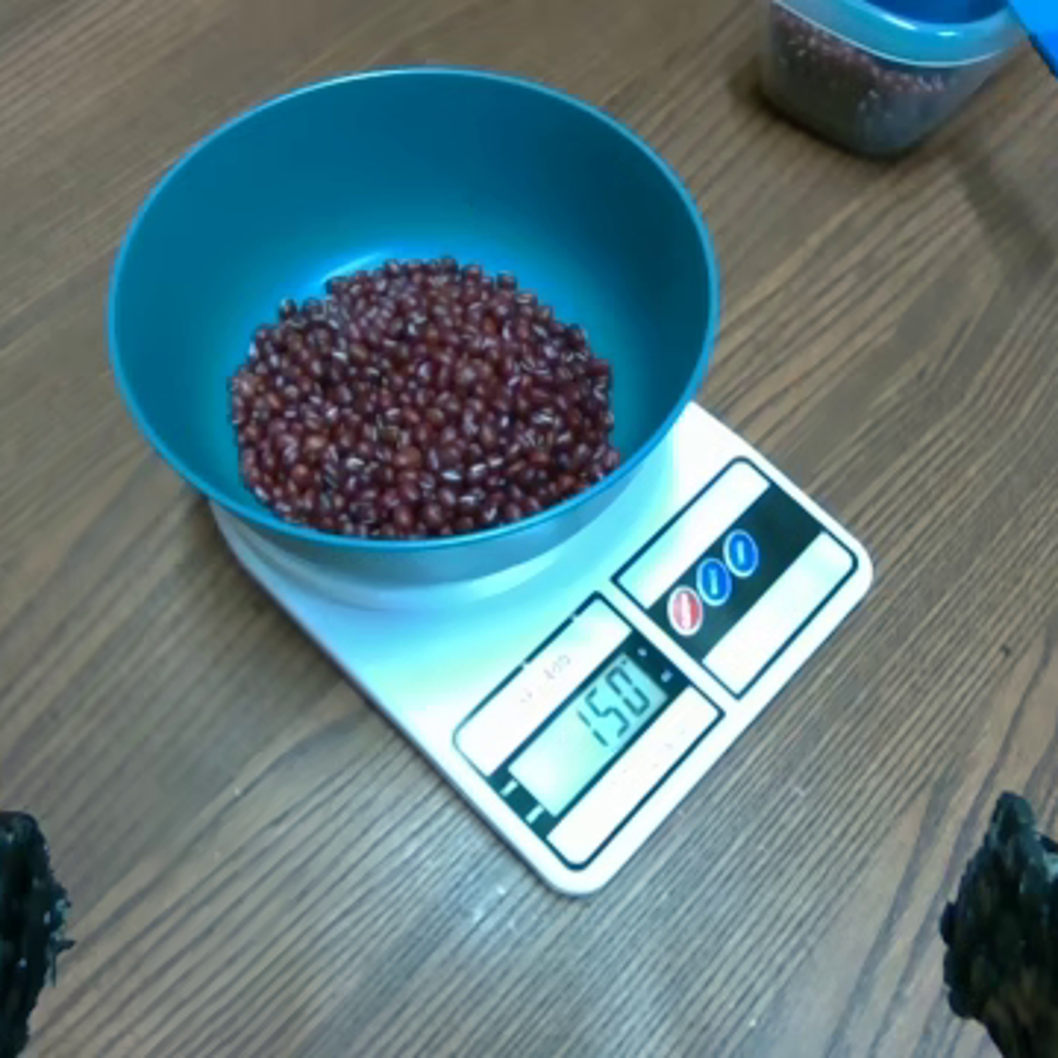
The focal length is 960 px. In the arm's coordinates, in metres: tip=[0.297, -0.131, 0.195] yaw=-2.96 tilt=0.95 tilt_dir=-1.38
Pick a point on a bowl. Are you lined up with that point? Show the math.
Bowl: pixel (418, 163)
Spot straight below the gripper: (521, 981)
Offset right in the image ~ -0.038 m
Offset up in the image ~ 0.245 m
Image right, in the arm's axes = (cos(yaw), sin(yaw)) = (cos(-2.96), sin(-2.96)) = (-0.984, -0.181)
Image up, in the arm's axes = (-sin(yaw), cos(yaw)) = (0.181, -0.984)
Move = offset right * image right + offset up * image up = -0.038 * (-0.984, -0.181) + 0.245 * (0.181, -0.984) = (0.082, -0.234) m
Target = tip + move = (0.297, -0.131) + (0.082, -0.234) = (0.379, -0.365) m
Distance to move = sqrt(0.082**2 + (-0.234)**2) = 0.248 m
Lined up (within 0.02 m)? 0.248 >= 0.02, so no
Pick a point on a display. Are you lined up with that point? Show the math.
Display: pixel (621, 700)
Spot straight below the gripper: (521, 981)
Offset right in the image ~ 0.030 m
Offset up in the image ~ 0.080 m
Image right, in the arm's axes = (cos(yaw), sin(yaw)) = (cos(-2.96), sin(-2.96)) = (-0.984, -0.181)
Image up, in the arm's axes = (-sin(yaw), cos(yaw)) = (0.181, -0.984)
Move = offset right * image right + offset up * image up = 0.030 * (-0.984, -0.181) + 0.080 * (0.181, -0.984) = (-0.015, -0.084) m
Target = tip + move = (0.297, -0.131) + (-0.015, -0.084) = (0.282, -0.215) m
Distance to move = sqrt((-0.015)**2 + (-0.084)**2) = 0.085 m
Lined up (within 0.02 m)? 0.085 >= 0.02, so no
